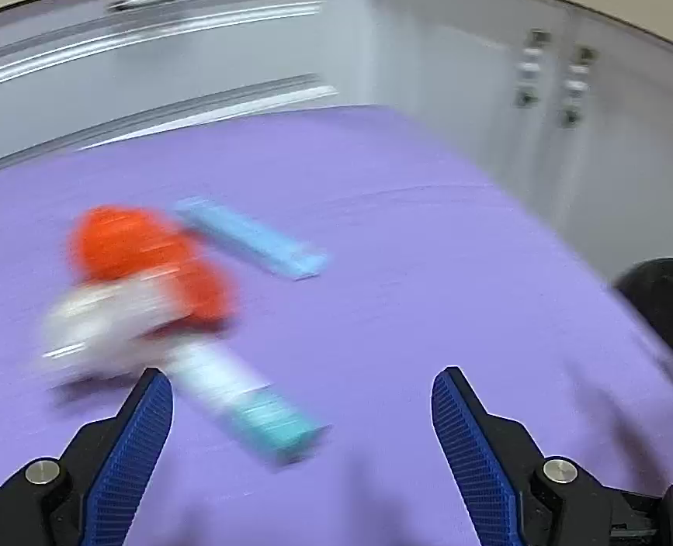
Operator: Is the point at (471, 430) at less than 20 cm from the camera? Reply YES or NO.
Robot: YES
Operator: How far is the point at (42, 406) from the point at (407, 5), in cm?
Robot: About 79.7 cm apart.
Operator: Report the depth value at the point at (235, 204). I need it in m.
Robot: The depth is 0.299 m.
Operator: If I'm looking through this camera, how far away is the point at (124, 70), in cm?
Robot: Roughly 60.8 cm.
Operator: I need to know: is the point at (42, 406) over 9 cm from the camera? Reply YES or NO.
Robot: YES
